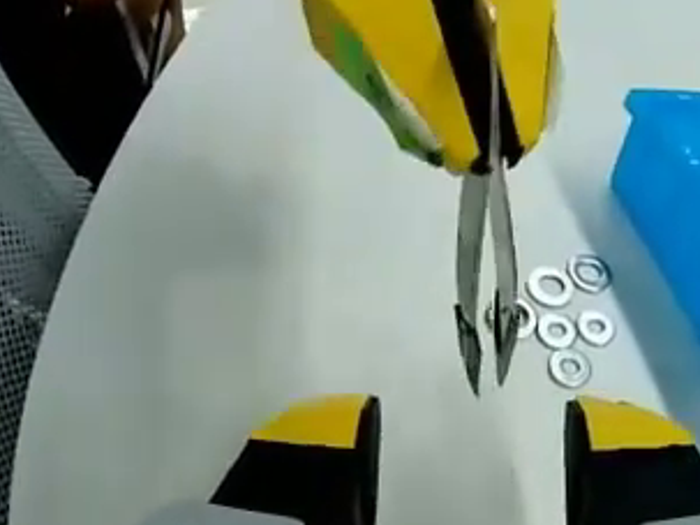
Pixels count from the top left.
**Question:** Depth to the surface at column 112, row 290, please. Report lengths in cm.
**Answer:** 18.8 centimeters

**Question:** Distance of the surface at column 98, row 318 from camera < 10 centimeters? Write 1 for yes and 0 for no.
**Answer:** 0

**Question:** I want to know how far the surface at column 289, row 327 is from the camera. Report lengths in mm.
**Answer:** 177 millimeters

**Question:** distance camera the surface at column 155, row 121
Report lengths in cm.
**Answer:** 26.5 centimeters

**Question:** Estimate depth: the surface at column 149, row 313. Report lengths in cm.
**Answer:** 18.1 centimeters

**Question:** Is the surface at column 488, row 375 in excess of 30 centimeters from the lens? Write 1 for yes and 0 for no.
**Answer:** 0

